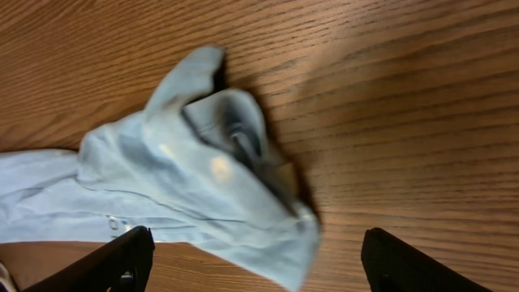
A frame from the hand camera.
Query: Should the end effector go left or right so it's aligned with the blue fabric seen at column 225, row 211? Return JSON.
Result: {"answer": "left"}
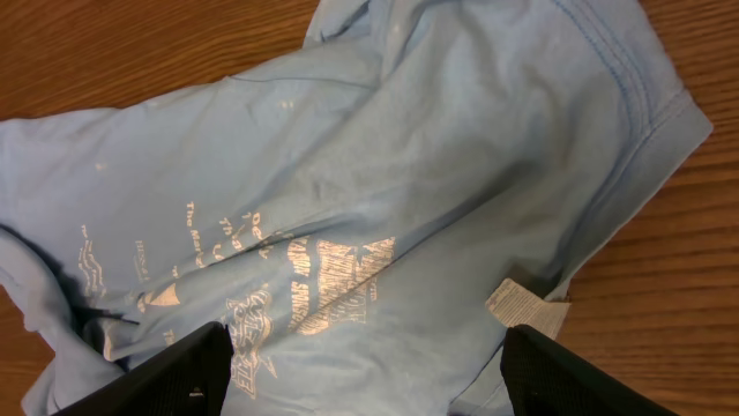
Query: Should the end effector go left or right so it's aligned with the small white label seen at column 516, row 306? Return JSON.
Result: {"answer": "right"}
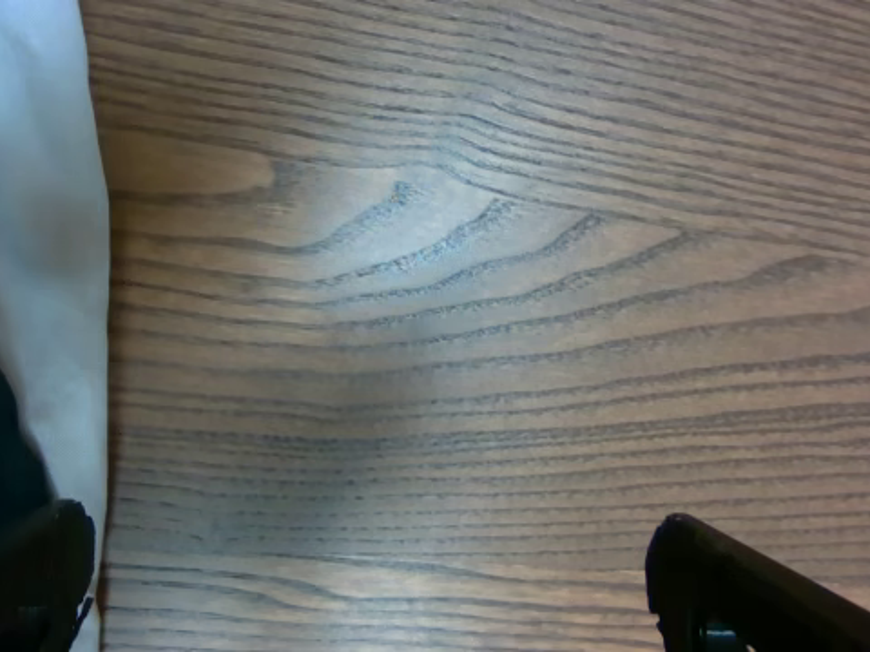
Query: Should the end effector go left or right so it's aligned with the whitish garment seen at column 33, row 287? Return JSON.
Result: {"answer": "left"}
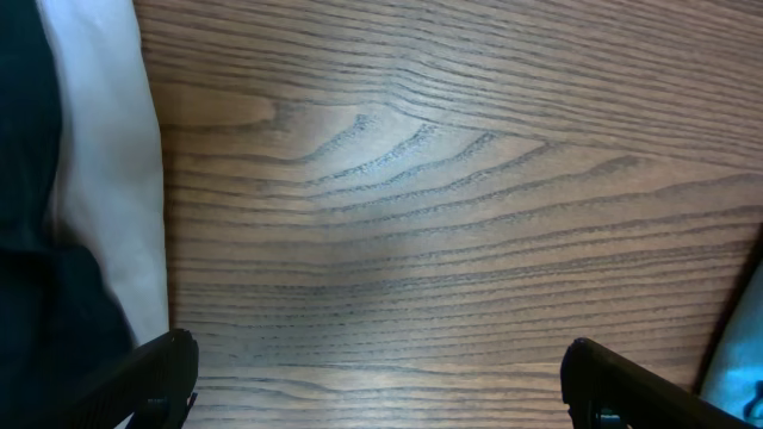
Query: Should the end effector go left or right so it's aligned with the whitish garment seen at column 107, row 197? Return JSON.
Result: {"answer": "left"}
